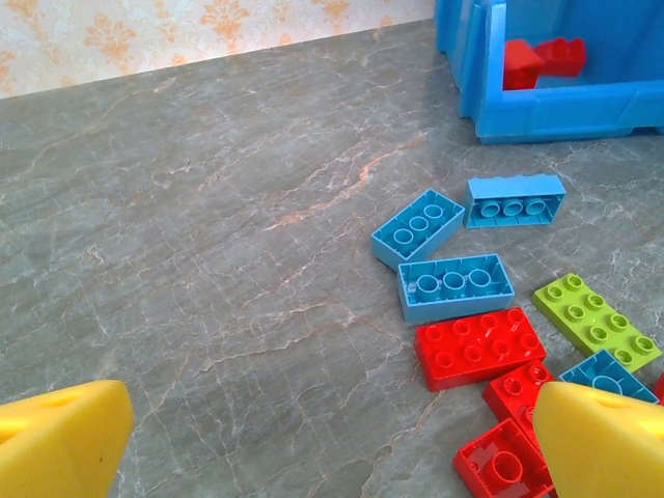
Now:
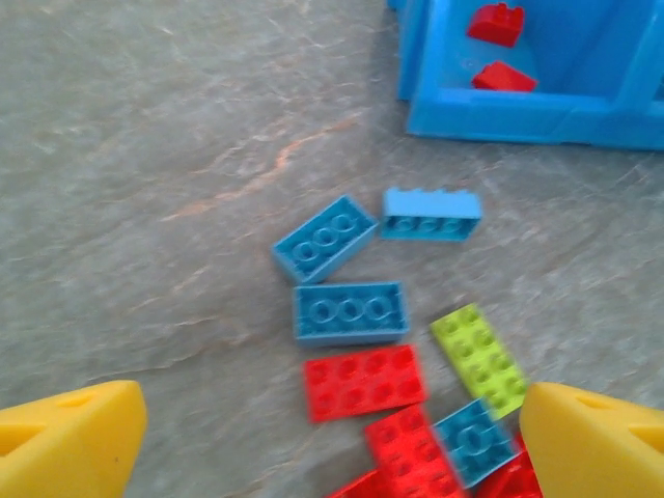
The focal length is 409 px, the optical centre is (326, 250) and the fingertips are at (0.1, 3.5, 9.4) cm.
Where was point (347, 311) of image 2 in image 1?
[452, 282]
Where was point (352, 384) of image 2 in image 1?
[468, 343]
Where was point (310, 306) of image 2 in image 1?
[415, 280]
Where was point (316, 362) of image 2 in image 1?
[430, 326]
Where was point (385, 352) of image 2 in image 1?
[495, 314]
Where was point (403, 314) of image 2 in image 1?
[506, 281]
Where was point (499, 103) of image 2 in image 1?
[563, 96]
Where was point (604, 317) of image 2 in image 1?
out of view
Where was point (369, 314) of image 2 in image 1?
[474, 282]
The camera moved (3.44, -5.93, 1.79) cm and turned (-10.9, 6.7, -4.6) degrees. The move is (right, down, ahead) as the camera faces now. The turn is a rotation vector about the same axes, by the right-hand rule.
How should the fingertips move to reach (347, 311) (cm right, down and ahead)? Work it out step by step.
Same point in image 1: (452, 282)
Lens distortion: small
Without the rotation = (452, 282) rotated by (10.9, -6.7, 4.6) degrees = (401, 212)
Shift in y = 212 - 311 = -99 px
Pixels from centre = 212 - 250 = -38 px
Depth = (focal length × move down - pixels from centre × move ahead) / shift = (409 × (-5.93) - (-38) × 1.79) / (-99) = (-2425.37 - (-68.02)) / (-99) = -2357.35 / (-99) = 23.8 cm
Right of the camera = (x - centre x) × depth / focal length = (347 - 326) × 23.8 / 409 = 1.2 cm
Down from the camera = (y - centre y) × depth / focal length = (311 - 250) × 23.8 / 409 = 3.5 cm
Offset = (right, down, depth) - fingertips = (1.2, 3.5, 23.8) - (0.1, 3.5, 9.4) = (1.1, 0.0, 14.4) cm
Would closing now pinch that exact spot? no
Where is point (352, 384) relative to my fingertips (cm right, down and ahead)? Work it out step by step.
Same point in image 1: (468, 343)
Lens distortion: small
Without the rotation = (468, 343) rotated by (10.9, -6.7, 4.6) degrees = (409, 271)
Shift in y = 271 - 384 = -113 px
Pixels from centre = 271 - 250 = 21 px
Depth = (focal length × move down - pixels from centre × move ahead) / shift = (409 × (-5.93) - 21 × 1.79) / (-113) = (-2425.37 - 37.59) / (-113) = -2462.96 / (-113) = 21.8 cm
Right of the camera = (x - centre x) × depth / focal length = (352 - 326) × 21.8 / 409 = 1.4 cm
Down from the camera = (y - centre y) × depth / focal length = (384 - 250) × 21.8 / 409 = 7.1 cm
Offset = (right, down, depth) - fingertips = (1.4, 7.1, 21.8) - (0.1, 3.5, 9.4) = (1.3, 3.6, 12.4) cm
Would closing now pinch that exact spot? no
